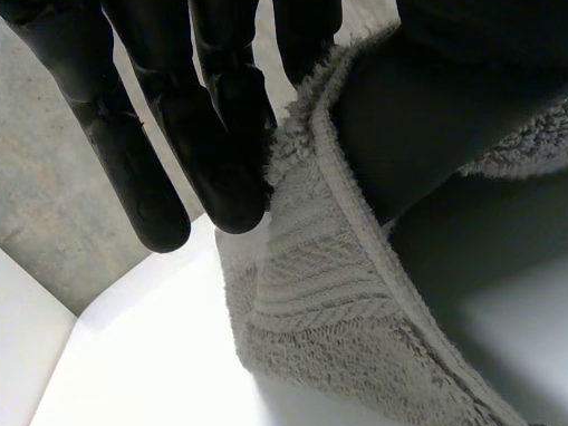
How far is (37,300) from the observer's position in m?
0.57

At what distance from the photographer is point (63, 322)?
578 mm

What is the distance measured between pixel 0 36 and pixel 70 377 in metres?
0.41

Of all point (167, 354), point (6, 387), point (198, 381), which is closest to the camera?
point (198, 381)

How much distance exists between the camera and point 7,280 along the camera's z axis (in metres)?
0.54

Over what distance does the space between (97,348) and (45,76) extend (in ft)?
1.13

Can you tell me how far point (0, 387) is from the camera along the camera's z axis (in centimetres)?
41.4

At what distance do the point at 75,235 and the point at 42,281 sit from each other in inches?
3.23

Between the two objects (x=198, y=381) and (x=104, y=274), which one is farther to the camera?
(x=104, y=274)

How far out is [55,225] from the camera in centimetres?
60.0

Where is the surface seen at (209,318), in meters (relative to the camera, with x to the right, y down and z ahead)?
(-0.058, 0.082, 0.334)

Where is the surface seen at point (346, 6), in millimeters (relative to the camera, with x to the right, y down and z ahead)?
(86, -284, 614)

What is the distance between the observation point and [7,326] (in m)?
0.48

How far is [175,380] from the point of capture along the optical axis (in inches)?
11.48

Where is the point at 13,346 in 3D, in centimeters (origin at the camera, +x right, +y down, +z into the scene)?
(-29.5, 14.6, 47.0)

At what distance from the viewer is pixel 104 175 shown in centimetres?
59.8

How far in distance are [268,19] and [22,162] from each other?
1.220 feet

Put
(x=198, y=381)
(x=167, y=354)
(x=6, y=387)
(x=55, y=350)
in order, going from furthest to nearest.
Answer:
(x=55, y=350) → (x=6, y=387) → (x=167, y=354) → (x=198, y=381)

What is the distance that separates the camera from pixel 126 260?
2.071 feet

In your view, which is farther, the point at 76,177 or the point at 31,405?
the point at 76,177

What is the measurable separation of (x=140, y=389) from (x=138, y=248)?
0.34 m

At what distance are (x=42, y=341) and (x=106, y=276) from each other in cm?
13.5

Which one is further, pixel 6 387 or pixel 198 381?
pixel 6 387
